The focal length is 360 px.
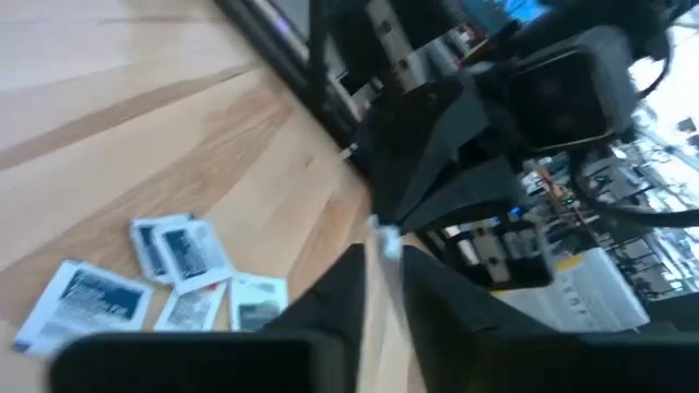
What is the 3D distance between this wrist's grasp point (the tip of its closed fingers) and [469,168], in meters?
0.081

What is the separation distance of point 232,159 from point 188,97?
72 millimetres

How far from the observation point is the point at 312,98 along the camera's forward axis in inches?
19.90

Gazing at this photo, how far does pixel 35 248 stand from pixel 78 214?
0.030 metres

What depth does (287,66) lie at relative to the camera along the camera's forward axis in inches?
19.48

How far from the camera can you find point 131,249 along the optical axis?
0.224m

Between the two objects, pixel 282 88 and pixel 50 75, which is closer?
pixel 50 75

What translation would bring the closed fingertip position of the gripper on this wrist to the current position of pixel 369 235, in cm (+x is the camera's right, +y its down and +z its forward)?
(1.5, 3.0, 35.4)

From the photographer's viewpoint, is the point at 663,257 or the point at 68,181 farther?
the point at 663,257

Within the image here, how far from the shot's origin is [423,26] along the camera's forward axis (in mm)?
174

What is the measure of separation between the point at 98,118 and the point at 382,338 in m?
0.322

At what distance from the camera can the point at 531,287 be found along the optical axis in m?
0.196

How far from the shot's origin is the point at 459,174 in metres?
0.165

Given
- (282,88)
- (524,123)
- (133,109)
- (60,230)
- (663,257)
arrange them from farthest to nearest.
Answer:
(663,257), (282,88), (133,109), (60,230), (524,123)

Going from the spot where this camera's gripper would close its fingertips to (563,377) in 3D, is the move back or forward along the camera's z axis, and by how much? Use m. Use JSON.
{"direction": "back", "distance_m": 0.072}

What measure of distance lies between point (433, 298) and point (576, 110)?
0.138 meters

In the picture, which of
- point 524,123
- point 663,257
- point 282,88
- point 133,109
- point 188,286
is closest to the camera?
point 524,123

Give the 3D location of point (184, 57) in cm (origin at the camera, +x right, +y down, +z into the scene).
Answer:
(-17.1, -14.5, 36.1)

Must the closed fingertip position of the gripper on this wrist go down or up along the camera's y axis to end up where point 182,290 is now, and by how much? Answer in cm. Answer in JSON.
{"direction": "down", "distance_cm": 4.4}

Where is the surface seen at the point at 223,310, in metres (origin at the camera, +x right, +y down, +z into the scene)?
(-0.090, 0.080, 0.251)

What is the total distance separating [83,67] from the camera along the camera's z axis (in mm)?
265

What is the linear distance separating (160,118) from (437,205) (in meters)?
0.252

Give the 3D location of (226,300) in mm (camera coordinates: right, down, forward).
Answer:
(-89, 75, 256)

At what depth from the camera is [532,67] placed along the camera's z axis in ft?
0.550

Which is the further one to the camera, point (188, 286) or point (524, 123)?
point (188, 286)

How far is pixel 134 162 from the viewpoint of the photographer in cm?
25.8

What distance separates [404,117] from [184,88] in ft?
0.868
